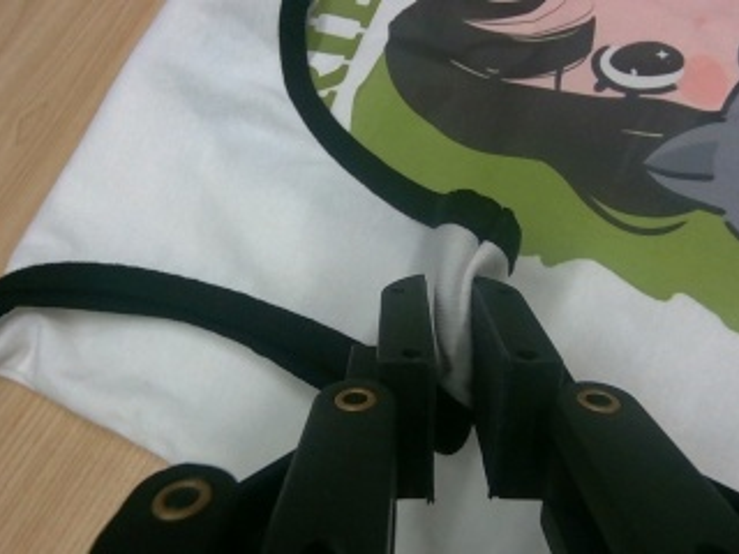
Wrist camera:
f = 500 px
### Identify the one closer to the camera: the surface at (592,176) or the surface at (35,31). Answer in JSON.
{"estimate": "surface at (592,176)"}

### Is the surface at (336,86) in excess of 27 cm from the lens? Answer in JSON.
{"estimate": false}

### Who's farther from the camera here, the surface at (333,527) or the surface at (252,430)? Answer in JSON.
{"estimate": "surface at (252,430)"}

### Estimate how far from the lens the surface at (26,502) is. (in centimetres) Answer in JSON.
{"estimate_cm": 14.8}

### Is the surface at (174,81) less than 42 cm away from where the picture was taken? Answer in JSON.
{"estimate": true}

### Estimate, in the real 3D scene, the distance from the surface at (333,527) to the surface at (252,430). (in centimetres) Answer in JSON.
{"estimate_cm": 8.5}

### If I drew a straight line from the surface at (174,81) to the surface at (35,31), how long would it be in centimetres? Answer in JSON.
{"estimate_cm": 10.9}

